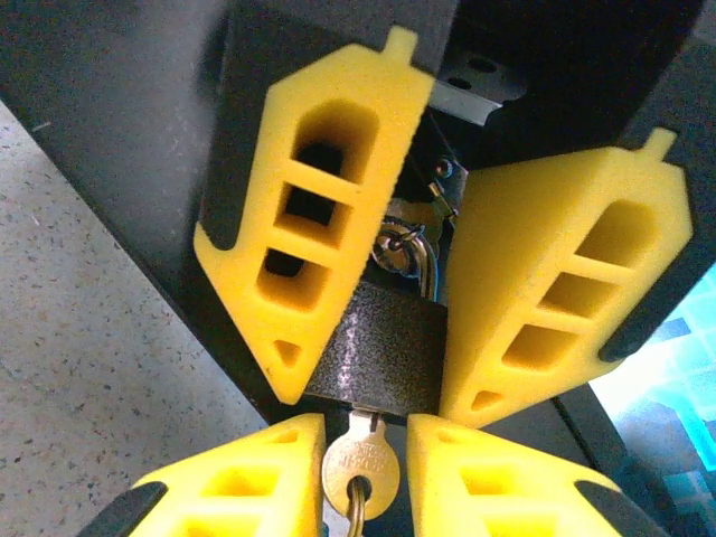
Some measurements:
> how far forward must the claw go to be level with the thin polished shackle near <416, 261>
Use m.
0.029
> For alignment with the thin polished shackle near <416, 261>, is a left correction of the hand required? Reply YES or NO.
NO.
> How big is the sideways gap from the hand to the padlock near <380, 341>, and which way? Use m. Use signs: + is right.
+0.003
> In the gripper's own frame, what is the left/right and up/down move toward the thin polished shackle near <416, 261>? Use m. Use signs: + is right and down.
(+0.012, -0.027)
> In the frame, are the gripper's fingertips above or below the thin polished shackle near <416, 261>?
Below.
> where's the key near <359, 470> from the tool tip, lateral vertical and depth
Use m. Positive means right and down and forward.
(-0.001, +0.003, -0.007)
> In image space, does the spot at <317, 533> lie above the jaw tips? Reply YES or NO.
NO.
